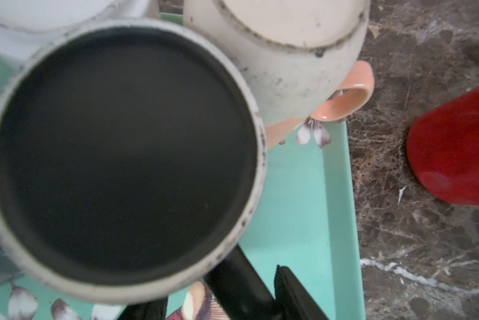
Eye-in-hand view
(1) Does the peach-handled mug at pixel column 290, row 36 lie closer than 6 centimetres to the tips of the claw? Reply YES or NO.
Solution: NO
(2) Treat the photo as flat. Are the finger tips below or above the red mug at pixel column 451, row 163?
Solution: Below
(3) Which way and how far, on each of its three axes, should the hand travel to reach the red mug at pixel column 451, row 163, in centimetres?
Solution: Right 17.7 centimetres; up 2.3 centimetres; forward 7.2 centimetres
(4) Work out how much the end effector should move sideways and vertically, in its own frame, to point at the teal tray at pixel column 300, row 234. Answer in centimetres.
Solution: Right 6.4 centimetres; down 2.6 centimetres
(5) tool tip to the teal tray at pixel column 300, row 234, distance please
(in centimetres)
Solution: 8.8 centimetres
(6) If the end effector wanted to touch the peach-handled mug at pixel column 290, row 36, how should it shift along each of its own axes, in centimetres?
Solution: Right 2.7 centimetres; up 9.5 centimetres; forward 2.4 centimetres
